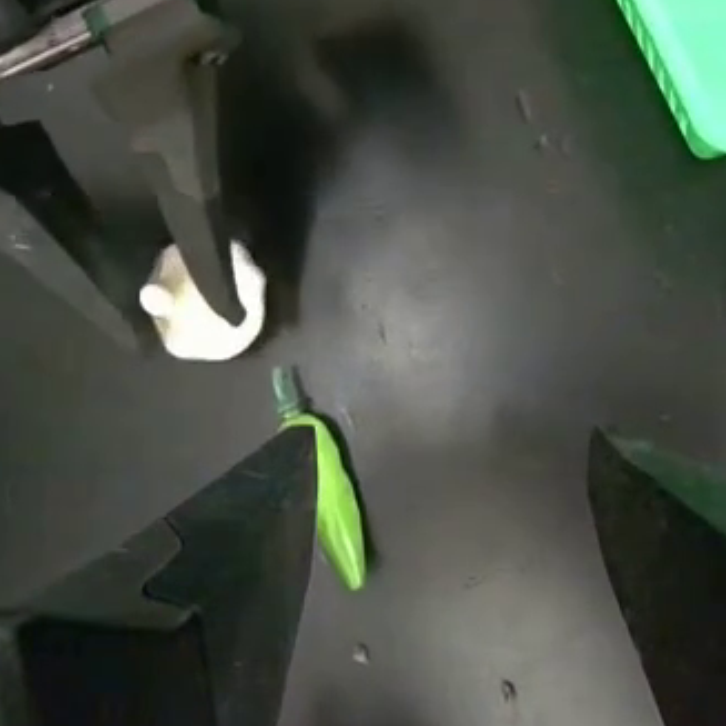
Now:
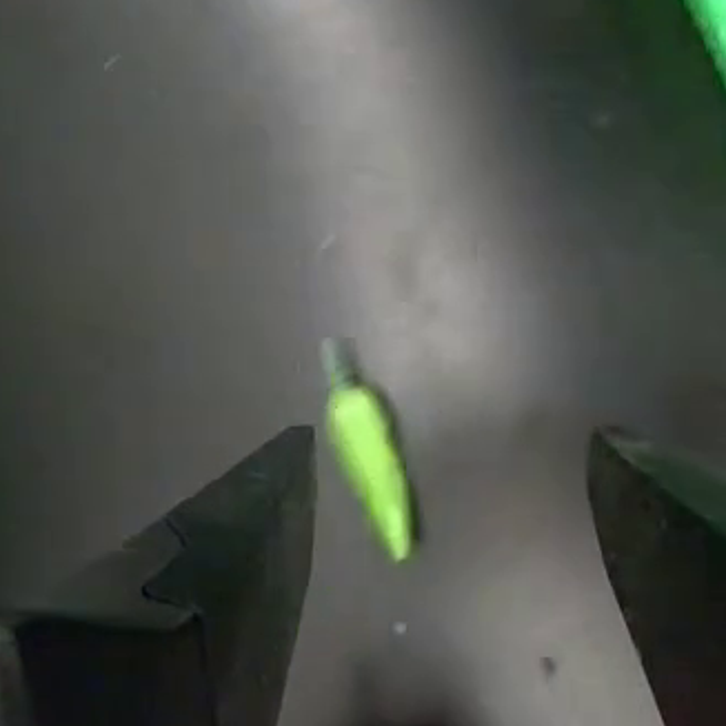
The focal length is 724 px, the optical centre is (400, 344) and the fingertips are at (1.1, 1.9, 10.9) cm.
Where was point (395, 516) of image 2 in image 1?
[349, 543]
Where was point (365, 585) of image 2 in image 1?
[323, 613]
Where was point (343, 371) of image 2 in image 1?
[292, 399]
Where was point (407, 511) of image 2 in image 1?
[361, 538]
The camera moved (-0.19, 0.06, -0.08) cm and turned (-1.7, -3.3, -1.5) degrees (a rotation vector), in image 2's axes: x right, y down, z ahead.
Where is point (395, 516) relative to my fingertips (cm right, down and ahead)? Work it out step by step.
Match in image 1: (349, 543)
Lens distortion: small
With the camera's turn undone = (349, 543) rotated by (1.7, 3.3, 1.5) degrees = (386, 519)
Disparity in x = 386 − 395 = -9 px, too small to triangulate
Depth ≈ 21.3 cm
Right of the camera = (x − centre x) × depth ÷ focal length = (395 − 400) × 21.3 ÷ 724 = -0.1 cm
Down from the camera = (y − centre y) × depth ÷ focal length = (516 − 344) × 21.3 ÷ 724 = 5.1 cm
Offset = (right, down, depth) − fingertips = (-0.1, 5.1, 21.3) − (1.1, 1.9, 10.9) = (-1.2, 3.2, 10.4) cm
Between the fingers? no
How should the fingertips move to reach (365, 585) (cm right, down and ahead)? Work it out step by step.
Match in image 1: (323, 613)
Lens distortion: small
With the camera's turn undone = (323, 613) rotated by (1.7, 3.3, 1.5) degrees = (359, 586)
Disparity in x = 359 − 365 = -6 px, too small to triangulate
Depth ≈ 22.5 cm
Right of the camera = (x − centre x) × depth ÷ focal length = (365 − 400) × 22.5 ÷ 724 = -1.1 cm
Down from the camera = (y − centre y) × depth ÷ focal length = (585 − 344) × 22.5 ÷ 724 = 7.5 cm
Offset = (right, down, depth) − fingertips = (-1.1, 7.5, 22.5) − (1.1, 1.9, 10.9) = (-2.2, 5.6, 11.6) cm
Between the fingers? no
